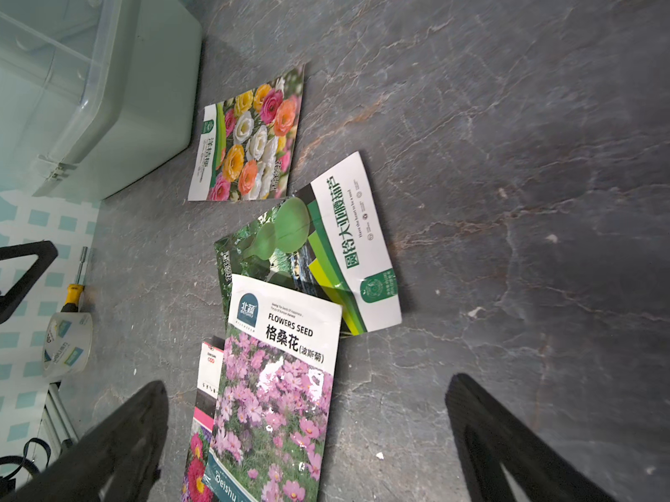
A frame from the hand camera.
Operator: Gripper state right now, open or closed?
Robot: It's open, with a wide gap between the two dark fingers.
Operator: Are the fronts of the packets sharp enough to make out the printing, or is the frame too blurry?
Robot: They're sharp enough, with the larger printing clearly legible.
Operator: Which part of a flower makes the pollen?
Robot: The anther
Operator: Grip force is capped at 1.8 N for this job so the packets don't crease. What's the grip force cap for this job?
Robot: The grip force is capped at 1.8 N.
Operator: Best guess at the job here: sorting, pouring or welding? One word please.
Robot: Sorting
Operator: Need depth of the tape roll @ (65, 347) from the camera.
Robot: 44.3 cm.
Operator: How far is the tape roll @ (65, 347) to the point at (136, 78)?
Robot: 44.4 cm.
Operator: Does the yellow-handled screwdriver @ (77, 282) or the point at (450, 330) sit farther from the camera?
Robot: The yellow-handled screwdriver @ (77, 282).
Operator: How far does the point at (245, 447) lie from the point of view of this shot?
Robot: 22.7 cm.
